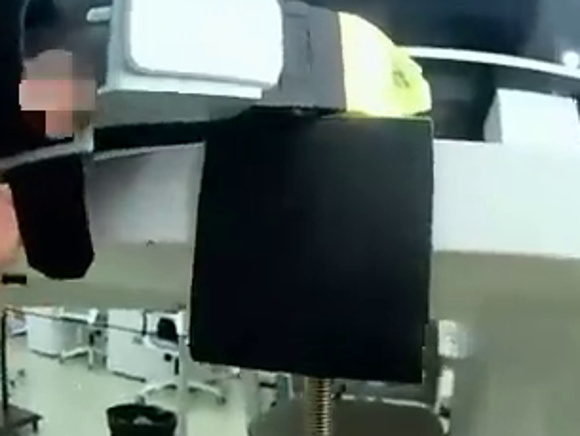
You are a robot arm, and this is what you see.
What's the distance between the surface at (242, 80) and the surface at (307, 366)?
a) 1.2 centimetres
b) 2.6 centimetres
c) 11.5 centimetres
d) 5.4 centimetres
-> d) 5.4 centimetres
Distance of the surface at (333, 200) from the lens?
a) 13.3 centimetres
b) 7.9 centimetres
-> b) 7.9 centimetres
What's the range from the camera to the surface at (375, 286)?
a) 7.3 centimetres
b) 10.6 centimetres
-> a) 7.3 centimetres
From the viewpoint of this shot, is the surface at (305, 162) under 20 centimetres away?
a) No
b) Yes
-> b) Yes
